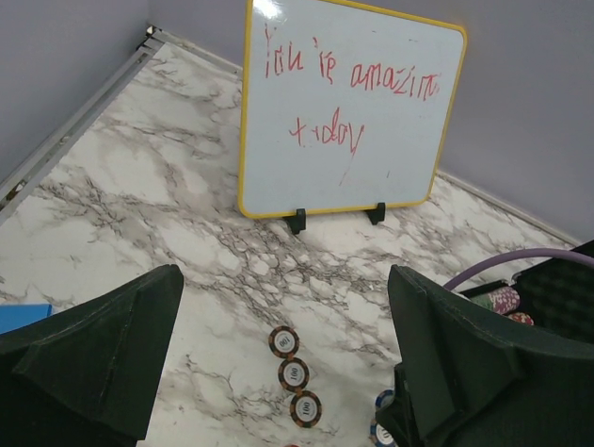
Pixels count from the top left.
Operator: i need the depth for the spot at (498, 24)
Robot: 21.1 inches
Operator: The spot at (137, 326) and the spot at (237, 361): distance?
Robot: 13.7 inches
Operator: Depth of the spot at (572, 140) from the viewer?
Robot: 25.5 inches
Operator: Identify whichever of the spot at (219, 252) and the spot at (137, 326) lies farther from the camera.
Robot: the spot at (219, 252)
